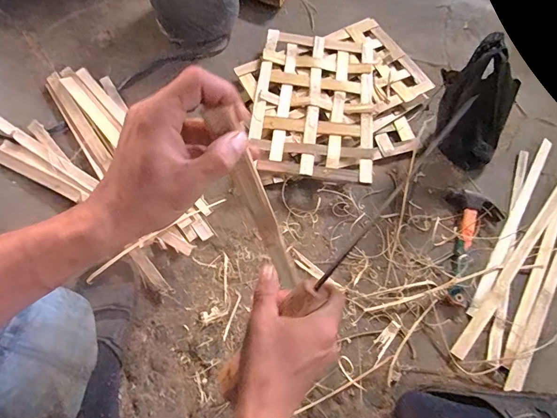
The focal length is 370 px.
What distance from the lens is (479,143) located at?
0.666 m

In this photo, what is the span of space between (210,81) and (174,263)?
1.486 feet

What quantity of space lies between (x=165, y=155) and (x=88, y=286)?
45.2cm

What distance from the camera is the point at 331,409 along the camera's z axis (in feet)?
1.826

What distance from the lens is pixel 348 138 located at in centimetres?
70.8

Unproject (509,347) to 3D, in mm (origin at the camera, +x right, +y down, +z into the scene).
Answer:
(368, 221, 590)

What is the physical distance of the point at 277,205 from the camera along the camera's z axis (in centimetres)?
67.8

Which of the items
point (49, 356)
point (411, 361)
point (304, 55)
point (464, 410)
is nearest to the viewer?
point (49, 356)

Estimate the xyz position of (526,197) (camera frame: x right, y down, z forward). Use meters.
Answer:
(0.467, -0.023, 0.697)

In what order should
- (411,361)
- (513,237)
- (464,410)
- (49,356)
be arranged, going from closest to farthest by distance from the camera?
(49,356) → (464,410) → (411,361) → (513,237)

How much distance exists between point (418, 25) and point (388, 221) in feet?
1.681

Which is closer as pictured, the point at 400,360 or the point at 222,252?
the point at 400,360

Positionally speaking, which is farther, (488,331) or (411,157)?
(411,157)

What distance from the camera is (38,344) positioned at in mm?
407

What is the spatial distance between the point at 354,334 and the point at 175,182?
18.19 inches

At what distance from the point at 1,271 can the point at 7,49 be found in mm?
796

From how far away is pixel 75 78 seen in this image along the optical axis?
0.744m

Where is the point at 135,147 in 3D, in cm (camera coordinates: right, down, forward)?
(-9.0, -3.9, 23.5)

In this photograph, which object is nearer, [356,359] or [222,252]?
[356,359]

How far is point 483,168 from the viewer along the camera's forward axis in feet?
2.402

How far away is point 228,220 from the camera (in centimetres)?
67.0

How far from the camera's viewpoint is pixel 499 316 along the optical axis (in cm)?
60.9

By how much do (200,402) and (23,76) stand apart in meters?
0.728
